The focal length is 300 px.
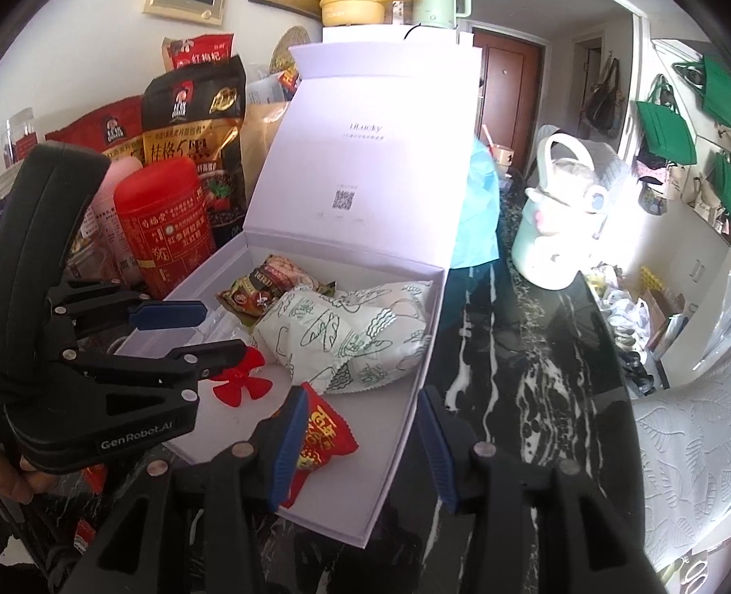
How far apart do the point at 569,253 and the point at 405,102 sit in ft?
0.816

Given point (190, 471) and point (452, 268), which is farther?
point (452, 268)

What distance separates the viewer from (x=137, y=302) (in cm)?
13.8

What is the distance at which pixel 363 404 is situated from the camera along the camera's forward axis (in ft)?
0.707

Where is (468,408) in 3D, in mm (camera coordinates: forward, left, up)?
(216, -84, -89)

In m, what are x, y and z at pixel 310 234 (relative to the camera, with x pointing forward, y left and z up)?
(0.288, 0.054, 0.062)

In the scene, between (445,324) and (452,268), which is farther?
(452,268)

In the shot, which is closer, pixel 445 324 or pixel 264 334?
pixel 264 334

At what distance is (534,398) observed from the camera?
0.722 feet

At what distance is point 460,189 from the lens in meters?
0.257

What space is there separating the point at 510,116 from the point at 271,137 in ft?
12.604

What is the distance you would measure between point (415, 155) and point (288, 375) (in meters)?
0.236

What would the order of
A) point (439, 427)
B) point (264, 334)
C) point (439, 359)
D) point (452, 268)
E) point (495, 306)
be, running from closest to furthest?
point (439, 427), point (264, 334), point (439, 359), point (495, 306), point (452, 268)

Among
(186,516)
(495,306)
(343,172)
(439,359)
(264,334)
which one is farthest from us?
(495,306)

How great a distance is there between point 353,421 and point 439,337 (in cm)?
11.9

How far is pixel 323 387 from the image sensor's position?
0.605ft

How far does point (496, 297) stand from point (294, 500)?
29.1 centimetres

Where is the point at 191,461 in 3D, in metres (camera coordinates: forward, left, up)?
(0.166, 0.129, -0.119)

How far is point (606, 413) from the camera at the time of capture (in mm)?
200

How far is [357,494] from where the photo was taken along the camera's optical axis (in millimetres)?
163

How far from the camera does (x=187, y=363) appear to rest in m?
0.116

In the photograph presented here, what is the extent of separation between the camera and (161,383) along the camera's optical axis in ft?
0.333

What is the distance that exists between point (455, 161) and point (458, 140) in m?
0.027
